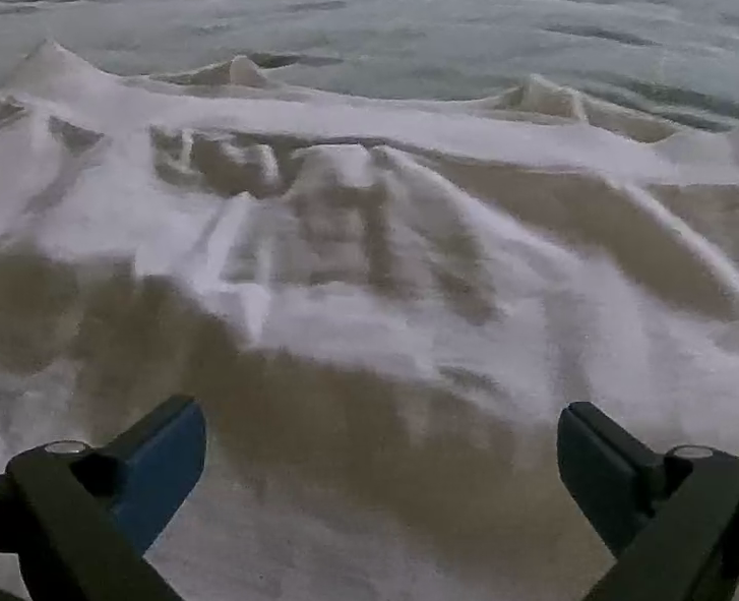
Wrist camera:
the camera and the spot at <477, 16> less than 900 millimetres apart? yes
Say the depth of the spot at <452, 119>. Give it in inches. 11.9 inches
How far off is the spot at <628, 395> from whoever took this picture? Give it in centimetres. 19.0 centimetres
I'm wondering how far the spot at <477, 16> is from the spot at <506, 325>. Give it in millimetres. 272 millimetres
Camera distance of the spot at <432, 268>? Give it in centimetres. 23.5 centimetres
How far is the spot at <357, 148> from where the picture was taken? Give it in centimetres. 27.5 centimetres
